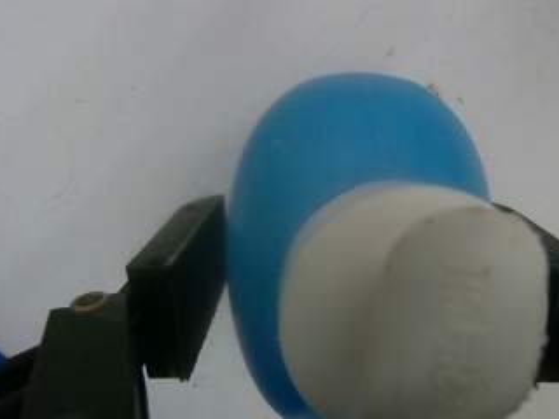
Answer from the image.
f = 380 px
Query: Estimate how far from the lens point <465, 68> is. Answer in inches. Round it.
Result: Looks like 9 inches.
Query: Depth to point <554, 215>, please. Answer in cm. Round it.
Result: That's 23 centimeters.
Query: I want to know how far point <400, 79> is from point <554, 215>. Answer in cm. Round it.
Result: About 14 centimeters, straight-line.
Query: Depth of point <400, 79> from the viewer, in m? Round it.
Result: About 0.21 meters.
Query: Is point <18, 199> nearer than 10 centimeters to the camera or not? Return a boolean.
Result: False
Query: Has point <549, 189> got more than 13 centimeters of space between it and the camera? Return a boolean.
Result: True
